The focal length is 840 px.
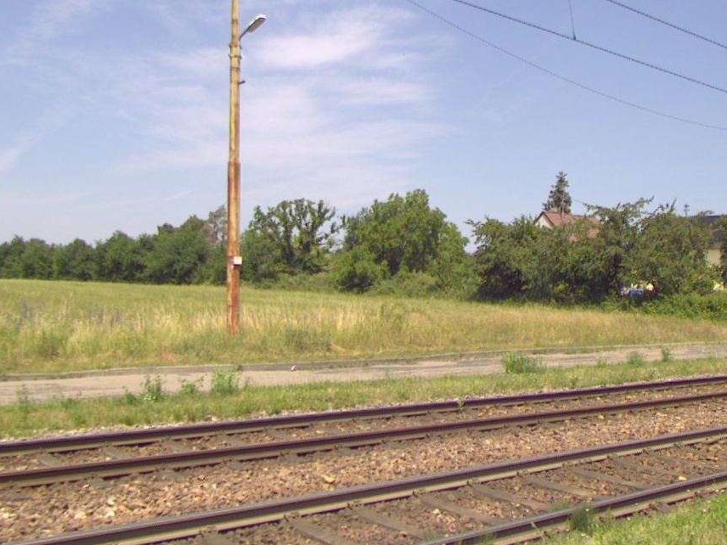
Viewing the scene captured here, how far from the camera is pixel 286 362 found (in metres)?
19.8

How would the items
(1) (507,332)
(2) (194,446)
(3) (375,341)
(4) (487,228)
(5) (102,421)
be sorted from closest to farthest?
(2) (194,446), (5) (102,421), (3) (375,341), (1) (507,332), (4) (487,228)

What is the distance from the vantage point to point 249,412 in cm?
1137

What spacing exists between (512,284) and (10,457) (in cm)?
6014

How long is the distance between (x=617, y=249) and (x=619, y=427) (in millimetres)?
46127

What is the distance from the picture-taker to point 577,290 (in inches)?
2411

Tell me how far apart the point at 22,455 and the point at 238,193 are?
43.8 ft

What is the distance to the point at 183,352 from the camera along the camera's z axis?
1939 centimetres

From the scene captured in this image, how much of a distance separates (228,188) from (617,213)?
42.0 meters

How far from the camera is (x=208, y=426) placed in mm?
10072

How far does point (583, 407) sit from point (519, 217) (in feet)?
180

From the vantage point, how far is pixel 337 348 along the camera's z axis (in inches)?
862

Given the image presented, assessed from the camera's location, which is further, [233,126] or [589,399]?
[233,126]

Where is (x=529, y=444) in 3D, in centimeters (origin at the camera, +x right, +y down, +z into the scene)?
(192, 190, 961)

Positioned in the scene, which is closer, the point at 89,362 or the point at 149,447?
the point at 149,447

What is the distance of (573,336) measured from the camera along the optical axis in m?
27.3

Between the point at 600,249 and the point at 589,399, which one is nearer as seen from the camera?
the point at 589,399

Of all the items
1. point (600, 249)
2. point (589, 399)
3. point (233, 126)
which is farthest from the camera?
point (600, 249)

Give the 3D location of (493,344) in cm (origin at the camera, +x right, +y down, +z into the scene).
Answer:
(390, 207, 2499)

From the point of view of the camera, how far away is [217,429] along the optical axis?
10.2 metres

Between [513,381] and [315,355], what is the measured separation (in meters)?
6.85

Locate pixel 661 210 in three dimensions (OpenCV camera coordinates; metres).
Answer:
(20.61, -4.12, 58.09)

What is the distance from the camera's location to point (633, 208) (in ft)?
187
